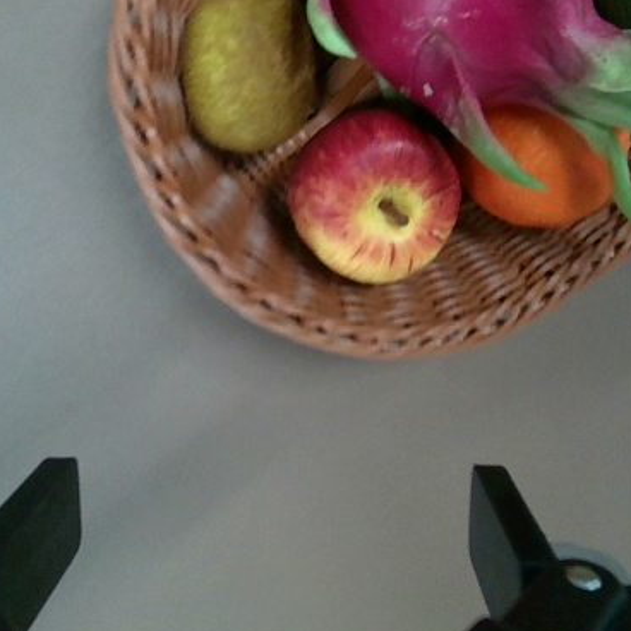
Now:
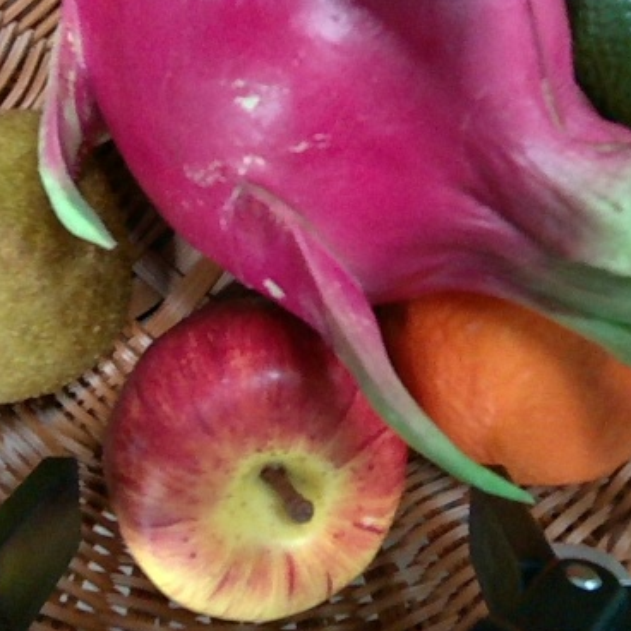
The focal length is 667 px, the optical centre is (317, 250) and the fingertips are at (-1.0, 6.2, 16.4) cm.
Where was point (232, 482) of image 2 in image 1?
[369, 199]
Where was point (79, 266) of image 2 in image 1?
[301, 75]
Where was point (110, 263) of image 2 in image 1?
[312, 77]
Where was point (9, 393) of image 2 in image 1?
[256, 143]
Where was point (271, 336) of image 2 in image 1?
[398, 124]
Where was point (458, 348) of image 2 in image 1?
[510, 138]
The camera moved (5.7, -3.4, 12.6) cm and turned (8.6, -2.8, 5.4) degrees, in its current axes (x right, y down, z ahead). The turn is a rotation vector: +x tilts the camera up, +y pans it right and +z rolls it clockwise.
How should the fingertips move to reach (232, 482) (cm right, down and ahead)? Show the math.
Same point in image 1: (369, 199)
Lens distortion: small
Without the rotation = (369, 199) rotated by (-8.6, 2.8, -5.4) degrees = (402, 293)
Parallax in y = 293 − 482 = -189 px
Pixels from centre = 293 − 250 = 43 px
Depth = (focal length × move down − pixels from centre × move ahead) / parallax = (667 × (-3.4) − 43 × 12.6) / (-189) = (-2267.8 − 541.8) / (-189) = -2809.6 / (-189) = 14.9 cm
Right of the camera = (x − centre x) × depth / focal length = (232 − 317) × 14.9 / 667 = -1.9 cm
Down from the camera = (y − centre y) × depth / focal length = (482 − 250) × 14.9 / 667 = 5.2 cm
From the fingertips = (right, down, depth) − fingertips = (-1.9, 5.2, 14.9) − (-1.0, 6.2, 16.4) = (-0.9, -1.0, -1.5) cm
If I closed now, would that point be between the fingertips? maybe
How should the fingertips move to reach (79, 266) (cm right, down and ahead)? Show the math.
Same point in image 1: (301, 75)
Lens distortion: small
Without the rotation = (301, 75) rotated by (-8.6, 2.8, -5.4) degrees = (322, 179)
Parallax in x = 322 − 79 = 243 px
Pixels from centre = 322 − 317 = 5 px
Depth = (focal length × move right − pixels from centre × move ahead) / parallax = (667 × 5.7 − 5 × 12.6) / 243 = (3801.9 − 63) / 243 = 3738.9 / 243 = 15.4 cm
Right of the camera = (x − centre x) × depth / focal length = (79 − 317) × 15.4 / 667 = -5.5 cm
Down from the camera = (y − centre y) × depth / focal length = (266 − 250) × 15.4 / 667 = 0.4 cm
From the fingertips = (right, down, depth) − fingertips = (-5.5, 0.4, 15.4) − (-1.0, 6.2, 16.4) = (-4.5, -5.8, -1.0) cm
If I closed now, would that point be between the fingertips? no
